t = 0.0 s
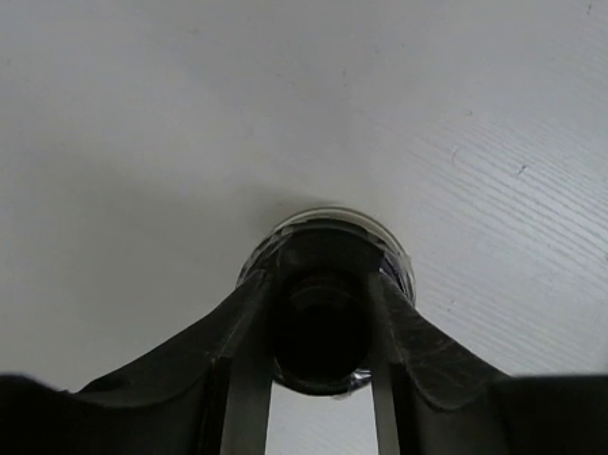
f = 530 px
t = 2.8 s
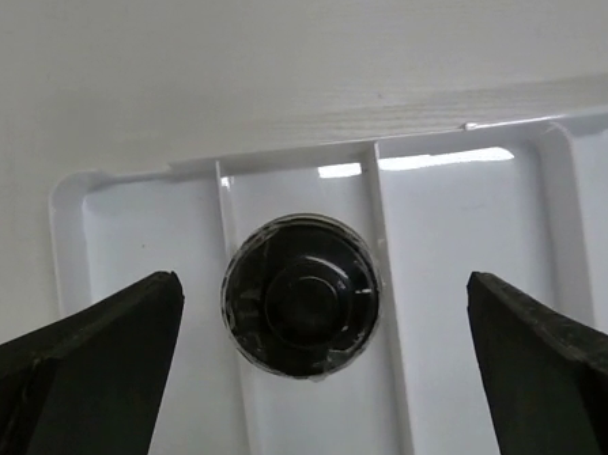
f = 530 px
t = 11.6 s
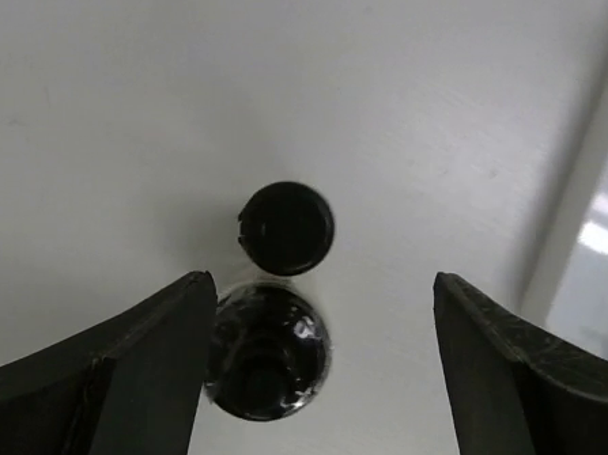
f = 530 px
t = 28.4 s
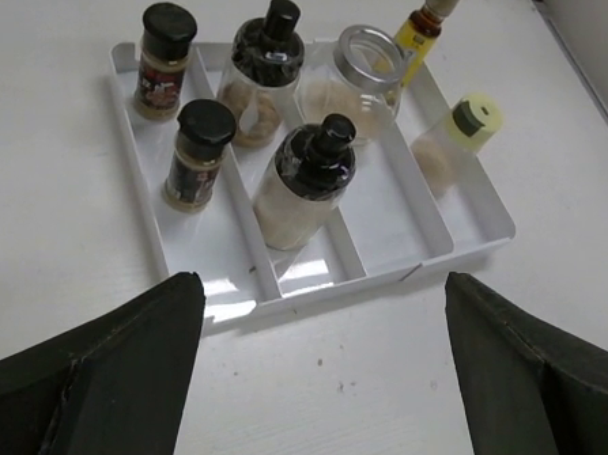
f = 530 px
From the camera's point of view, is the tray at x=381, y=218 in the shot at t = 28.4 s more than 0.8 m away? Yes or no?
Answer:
No.
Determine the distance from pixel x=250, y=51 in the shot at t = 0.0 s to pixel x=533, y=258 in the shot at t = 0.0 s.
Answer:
0.179 m.
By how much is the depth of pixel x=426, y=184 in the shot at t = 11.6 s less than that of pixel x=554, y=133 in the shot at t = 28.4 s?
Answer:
0.365 m.
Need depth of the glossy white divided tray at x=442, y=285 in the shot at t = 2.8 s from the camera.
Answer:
0.295 m.
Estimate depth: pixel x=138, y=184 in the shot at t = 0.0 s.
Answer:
0.279 m.
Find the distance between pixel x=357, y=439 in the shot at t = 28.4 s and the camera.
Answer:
0.422 m.
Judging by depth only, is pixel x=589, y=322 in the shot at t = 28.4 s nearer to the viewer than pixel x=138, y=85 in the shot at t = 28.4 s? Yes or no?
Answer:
No.
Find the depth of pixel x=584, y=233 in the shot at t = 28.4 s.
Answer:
0.630 m.
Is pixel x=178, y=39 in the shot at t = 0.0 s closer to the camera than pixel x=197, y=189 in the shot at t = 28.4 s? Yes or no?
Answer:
Yes.
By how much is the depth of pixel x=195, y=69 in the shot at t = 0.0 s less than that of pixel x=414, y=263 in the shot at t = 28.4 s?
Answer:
0.243 m.
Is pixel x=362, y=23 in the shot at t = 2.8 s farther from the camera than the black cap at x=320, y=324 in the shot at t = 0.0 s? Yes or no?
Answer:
Yes.
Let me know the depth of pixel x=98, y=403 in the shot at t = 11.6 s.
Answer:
0.083 m.
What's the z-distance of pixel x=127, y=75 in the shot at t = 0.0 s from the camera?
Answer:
0.276 m.
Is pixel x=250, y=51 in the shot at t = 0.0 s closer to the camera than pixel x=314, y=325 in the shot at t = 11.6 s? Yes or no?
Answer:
No.
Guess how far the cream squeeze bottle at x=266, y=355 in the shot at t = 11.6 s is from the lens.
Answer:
0.202 m.
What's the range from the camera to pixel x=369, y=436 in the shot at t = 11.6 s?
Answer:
0.338 m.
